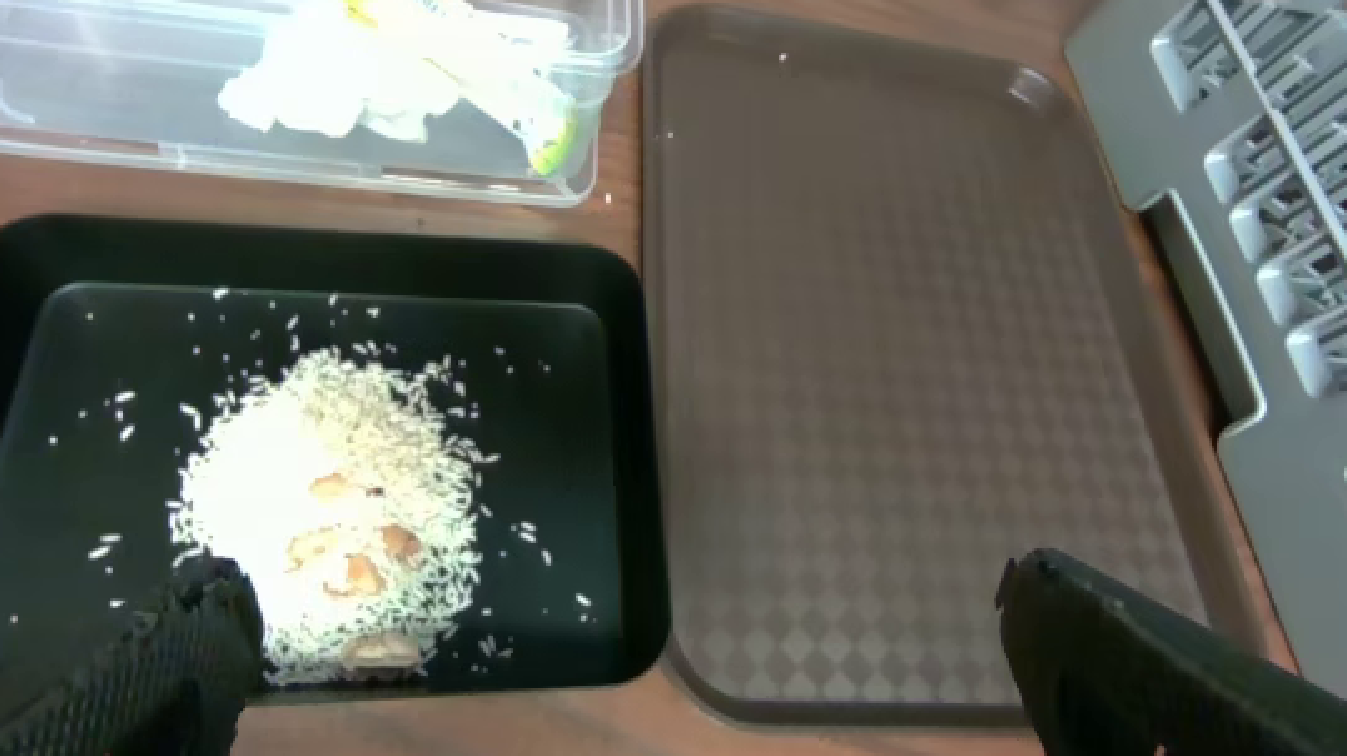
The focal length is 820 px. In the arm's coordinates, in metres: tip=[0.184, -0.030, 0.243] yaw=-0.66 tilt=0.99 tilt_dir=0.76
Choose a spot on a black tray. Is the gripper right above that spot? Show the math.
Black tray: pixel (81, 294)
Spot straight below the gripper: (470, 717)
Gap right in the picture ≈ -0.186 m
Gap up in the picture ≈ 0.161 m
Picture right, in the arm's axes = (cos(yaw), sin(yaw)) = (cos(-0.66), sin(-0.66)) = (0.790, -0.613)
Picture up, in the arm's axes = (-sin(yaw), cos(yaw)) = (0.613, 0.790)
Move = gap right × picture right + gap up × picture up = -0.186 × (0.790, -0.613) + 0.161 × (0.613, 0.790) = (-0.048, 0.241) m
New position = tip + move = (0.184, -0.030) + (-0.048, 0.241) = (0.136, 0.211) m
Distance to move = √((-0.048)² + 0.241²) = 0.246 m
Lined up (within 0.02 m)? 0.246 ≥ 0.02, so no
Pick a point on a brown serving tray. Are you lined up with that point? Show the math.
Brown serving tray: pixel (922, 421)
Spot straight below the gripper: (470, 717)
Gap right in the picture ≈ 0.212 m
Gap up in the picture ≈ 0.139 m
Picture right, in the arm's axes = (cos(yaw), sin(yaw)) = (cos(-0.66), sin(-0.66)) = (0.790, -0.613)
Picture up, in the arm's axes = (-sin(yaw), cos(yaw)) = (0.613, 0.790)
Move = gap right × picture right + gap up × picture up = 0.212 × (0.790, -0.613) + 0.139 × (0.613, 0.790) = (0.253, -0.020) m
New position = tip + move = (0.184, -0.030) + (0.253, -0.020) = (0.437, -0.050) m
Distance to move = √(0.253² + (-0.020)²) = 0.254 m
Lined up (within 0.02 m)? 0.254 ≥ 0.02, so no
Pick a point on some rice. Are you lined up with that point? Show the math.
Rice: pixel (349, 421)
Spot straight below the gripper: (470, 717)
Gap right in the picture ≈ -0.062 m
Gap up in the picture ≈ 0.111 m
Picture right, in the arm's axes = (cos(yaw), sin(yaw)) = (cos(-0.66), sin(-0.66)) = (0.790, -0.613)
Picture up, in the arm's axes = (-sin(yaw), cos(yaw)) = (0.613, 0.790)
Move = gap right × picture right + gap up × picture up = -0.062 × (0.790, -0.613) + 0.111 × (0.613, 0.790) = (0.019, 0.126) m
New position = tip + move = (0.184, -0.030) + (0.019, 0.126) = (0.203, 0.096) m
Distance to move = √(0.019² + 0.126²) = 0.127 m
Lined up (within 0.02 m)? 0.127 ≥ 0.02, so no
